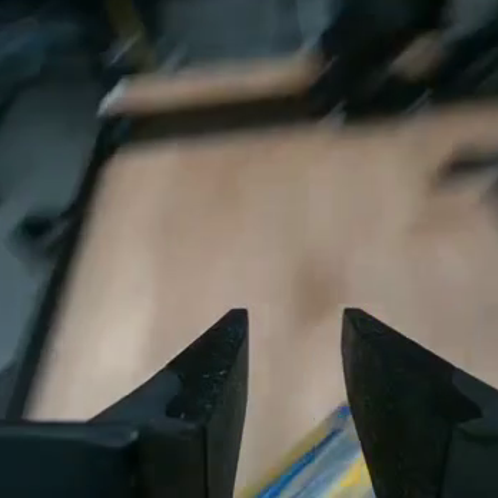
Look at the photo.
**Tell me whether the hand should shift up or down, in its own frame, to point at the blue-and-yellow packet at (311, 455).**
down

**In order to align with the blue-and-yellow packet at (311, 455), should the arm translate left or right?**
right

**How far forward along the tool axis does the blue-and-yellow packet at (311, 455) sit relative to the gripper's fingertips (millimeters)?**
178

